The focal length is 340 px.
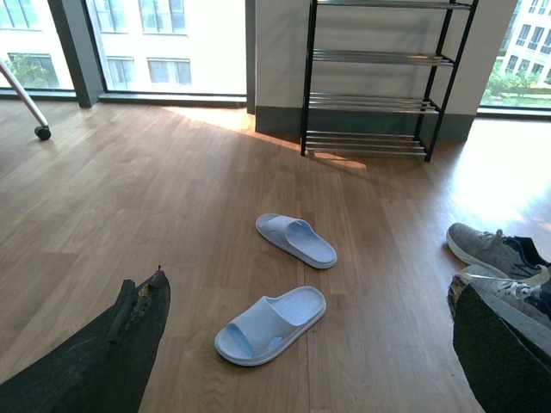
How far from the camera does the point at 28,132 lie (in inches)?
59.04

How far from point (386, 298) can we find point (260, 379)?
320 mm

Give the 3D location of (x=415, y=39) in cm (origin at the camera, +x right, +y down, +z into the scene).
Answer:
(52.2, -64.1, 127.1)

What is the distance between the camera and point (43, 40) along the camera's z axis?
1.74 meters

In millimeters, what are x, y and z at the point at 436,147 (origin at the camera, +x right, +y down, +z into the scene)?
(693, -273, 1469)

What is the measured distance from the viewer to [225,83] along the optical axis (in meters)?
1.80

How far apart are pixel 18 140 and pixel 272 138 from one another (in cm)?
106.2

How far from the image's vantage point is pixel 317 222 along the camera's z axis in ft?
3.17

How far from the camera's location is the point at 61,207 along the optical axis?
1.01 metres

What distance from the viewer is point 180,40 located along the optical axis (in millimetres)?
1700

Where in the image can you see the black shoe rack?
[379, 77]

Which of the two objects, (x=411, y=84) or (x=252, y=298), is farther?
(x=411, y=84)

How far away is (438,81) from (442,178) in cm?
44.7

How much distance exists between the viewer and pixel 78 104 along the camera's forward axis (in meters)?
1.82

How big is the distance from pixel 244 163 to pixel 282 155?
171mm

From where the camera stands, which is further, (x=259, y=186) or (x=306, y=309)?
(x=259, y=186)

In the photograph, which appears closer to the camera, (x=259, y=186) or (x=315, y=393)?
(x=315, y=393)

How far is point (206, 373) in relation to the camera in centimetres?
60.2
